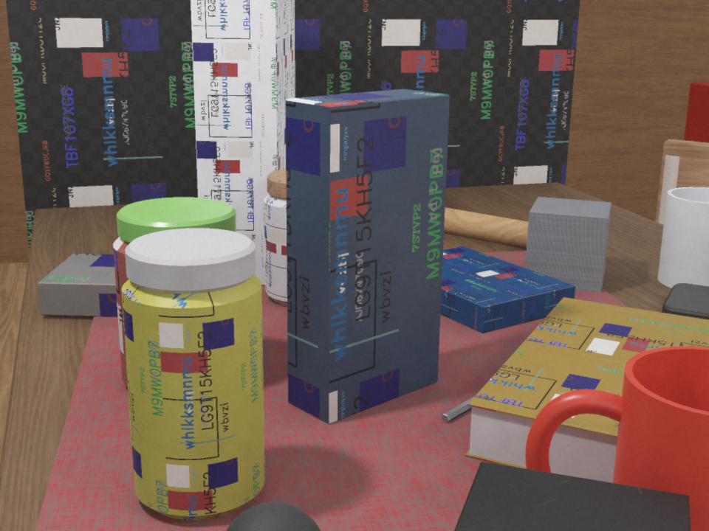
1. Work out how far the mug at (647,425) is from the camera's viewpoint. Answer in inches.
13.8in.
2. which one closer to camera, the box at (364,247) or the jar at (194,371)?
The jar.
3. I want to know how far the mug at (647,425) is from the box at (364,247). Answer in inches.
7.9in.
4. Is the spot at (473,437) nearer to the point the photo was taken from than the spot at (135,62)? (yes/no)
Yes.
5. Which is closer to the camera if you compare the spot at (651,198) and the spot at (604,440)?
The spot at (604,440).
